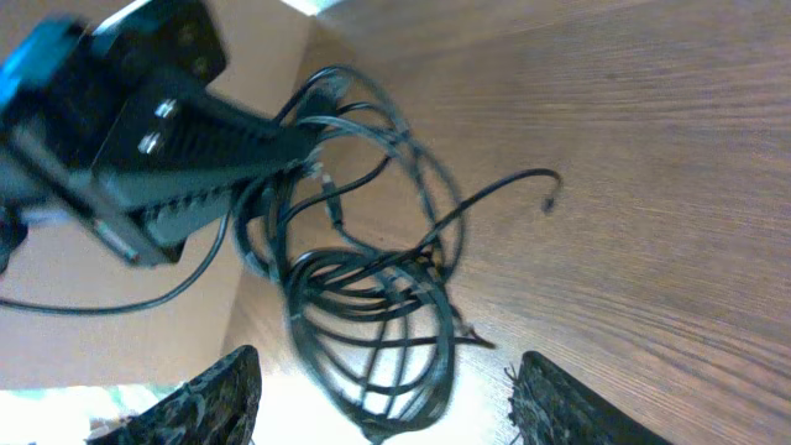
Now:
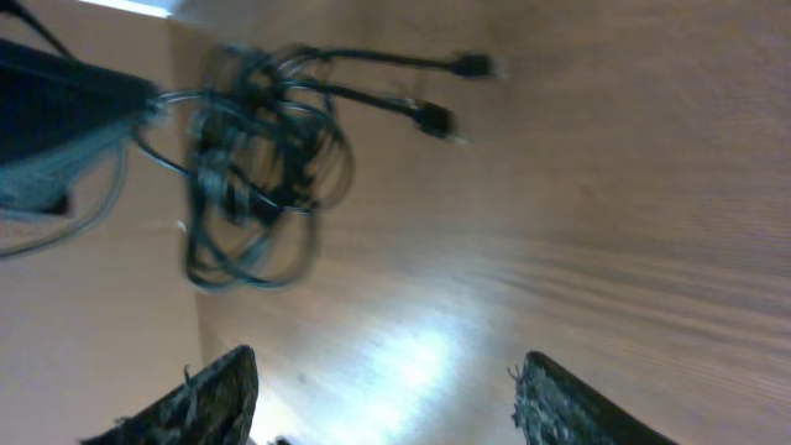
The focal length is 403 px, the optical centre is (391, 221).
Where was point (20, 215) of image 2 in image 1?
moved
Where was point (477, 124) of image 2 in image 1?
[657, 184]
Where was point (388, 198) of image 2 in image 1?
[517, 233]
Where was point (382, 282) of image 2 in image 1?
[481, 316]
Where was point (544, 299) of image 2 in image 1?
[698, 386]
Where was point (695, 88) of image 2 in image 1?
out of view
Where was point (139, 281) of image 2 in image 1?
[197, 243]
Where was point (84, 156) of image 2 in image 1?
moved
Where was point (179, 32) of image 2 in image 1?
[318, 32]
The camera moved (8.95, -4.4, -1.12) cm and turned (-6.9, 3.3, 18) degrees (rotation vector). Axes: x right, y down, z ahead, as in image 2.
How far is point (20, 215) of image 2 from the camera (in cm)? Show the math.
Match in image 1: it moved, so can't triangulate
Depth ≈ 18.1 cm
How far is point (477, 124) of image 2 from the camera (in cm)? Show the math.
Match in image 1: (657, 184)
Lens distortion: small
With the camera's turn undone = (657, 184) rotated by (6.9, -3.3, -18) degrees = (601, 60)
Disparity in x = 601 - 477 = 124 px
Pixels from centre = 601 - 391 = 210 px
Depth = (focal length × move right - pixels from centre × move ahead) / disparity = (403 × 8.95 - 210 × (-1.12)) / 124 = (3606.85 - (-235.2)) / 124 = 3842.05 / 124 = 31.0 cm
